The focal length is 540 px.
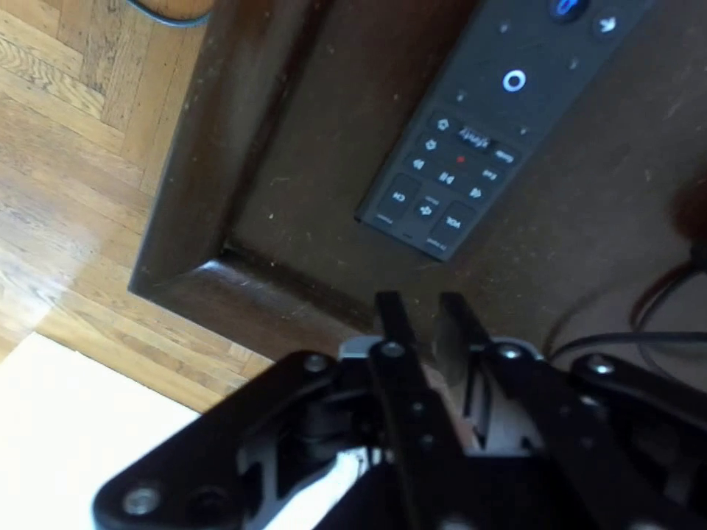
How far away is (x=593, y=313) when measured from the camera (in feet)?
0.87

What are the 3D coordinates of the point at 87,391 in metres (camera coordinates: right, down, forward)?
(-0.693, 0.331, 1.363)

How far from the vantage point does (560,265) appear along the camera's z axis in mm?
252

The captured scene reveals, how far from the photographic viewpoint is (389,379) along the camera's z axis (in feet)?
0.37

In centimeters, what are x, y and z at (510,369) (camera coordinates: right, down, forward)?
(3.5, 2.3, 12.3)

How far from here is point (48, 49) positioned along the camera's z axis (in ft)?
3.06

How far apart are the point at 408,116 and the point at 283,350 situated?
130 millimetres

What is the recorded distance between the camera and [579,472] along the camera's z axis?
0.08 metres

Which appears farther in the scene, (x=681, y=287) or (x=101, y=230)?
(x=101, y=230)

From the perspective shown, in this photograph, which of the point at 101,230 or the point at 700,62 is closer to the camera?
the point at 700,62

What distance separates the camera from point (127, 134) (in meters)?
1.01

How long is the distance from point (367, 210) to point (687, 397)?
14.0 cm

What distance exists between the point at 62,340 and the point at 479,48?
1489mm

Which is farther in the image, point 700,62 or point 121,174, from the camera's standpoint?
point 121,174

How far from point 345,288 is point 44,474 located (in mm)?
1244

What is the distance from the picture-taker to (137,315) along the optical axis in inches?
50.99

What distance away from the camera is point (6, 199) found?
3.763 feet
